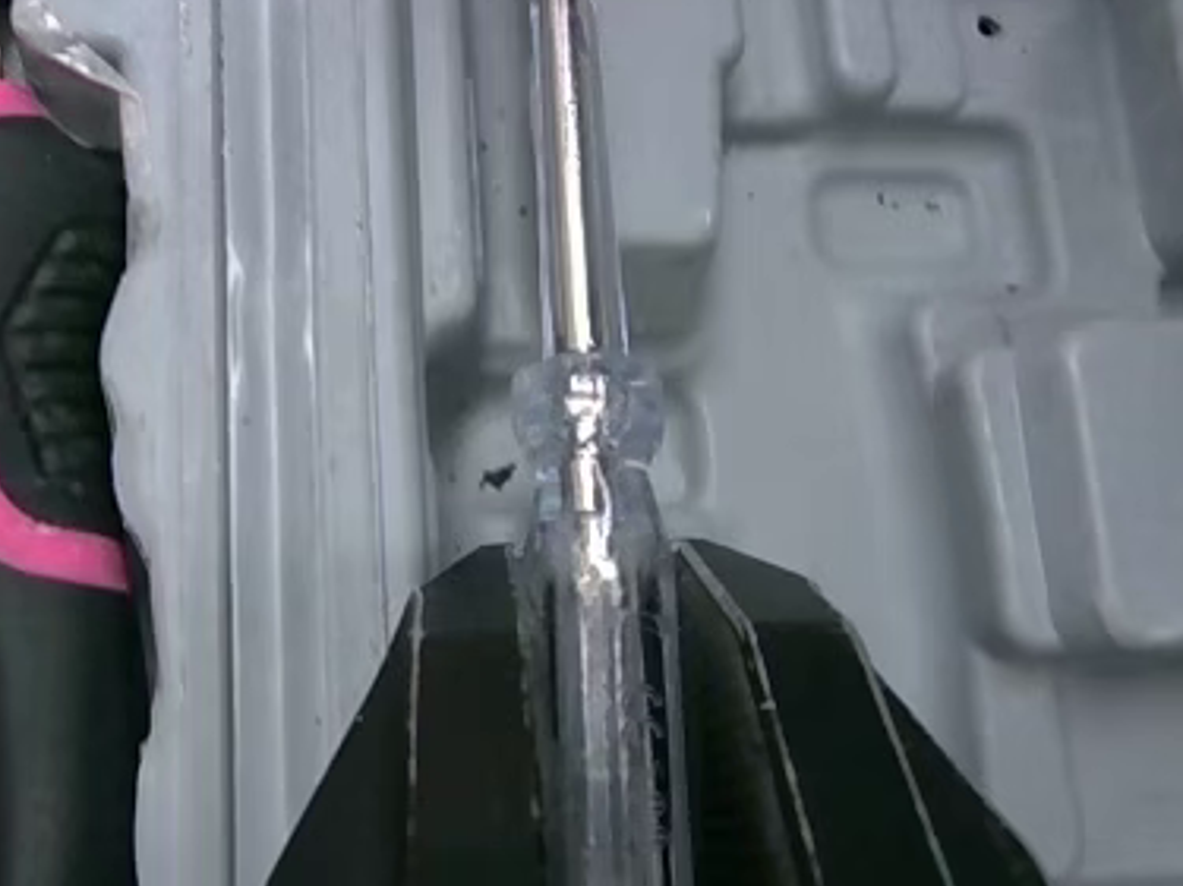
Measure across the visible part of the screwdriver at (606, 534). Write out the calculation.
True size ≈ 1.2 cm
Edge pixels: (518, 544), (663, 529)
Apparent size = √((663 - 518)² + (544 - 529)²) = 146 px
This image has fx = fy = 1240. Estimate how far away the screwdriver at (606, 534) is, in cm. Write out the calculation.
Depth = focal length × true size / apparent size = 1240 × 1.2 / 146 = 10.2 cm
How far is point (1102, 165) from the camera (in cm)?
13.9
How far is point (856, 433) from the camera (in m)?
0.13
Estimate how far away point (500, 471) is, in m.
0.12
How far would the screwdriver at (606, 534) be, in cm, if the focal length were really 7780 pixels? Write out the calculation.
Depth = focal length × true size / apparent size = 7780 × 1.2 / 146 = 63.9 cm
